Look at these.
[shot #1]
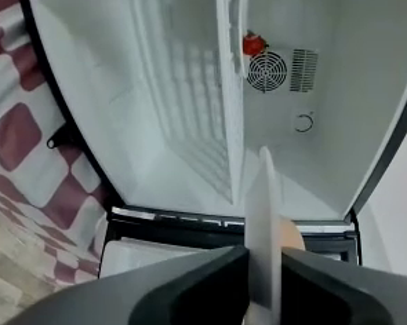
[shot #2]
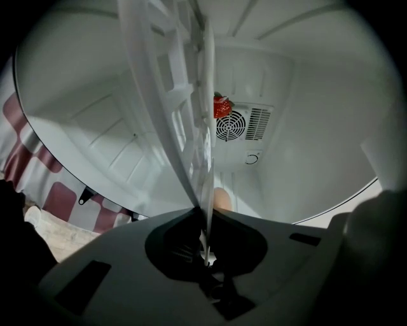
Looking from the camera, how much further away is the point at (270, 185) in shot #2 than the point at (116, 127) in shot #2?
7.1 cm.
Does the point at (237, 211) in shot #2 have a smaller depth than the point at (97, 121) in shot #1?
Yes.
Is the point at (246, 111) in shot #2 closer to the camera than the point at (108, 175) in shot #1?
Yes.
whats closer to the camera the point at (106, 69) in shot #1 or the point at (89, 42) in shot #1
The point at (89, 42) in shot #1.
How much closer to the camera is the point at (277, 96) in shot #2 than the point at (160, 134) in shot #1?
35.9 cm.
